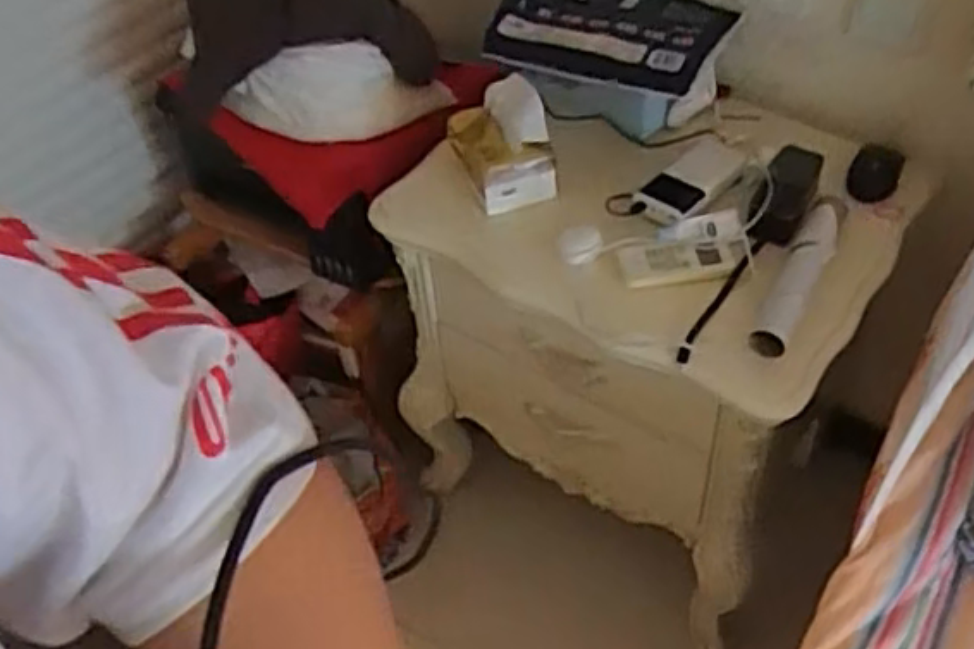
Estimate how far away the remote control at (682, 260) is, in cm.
112.5
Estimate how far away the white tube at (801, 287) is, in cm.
111.3
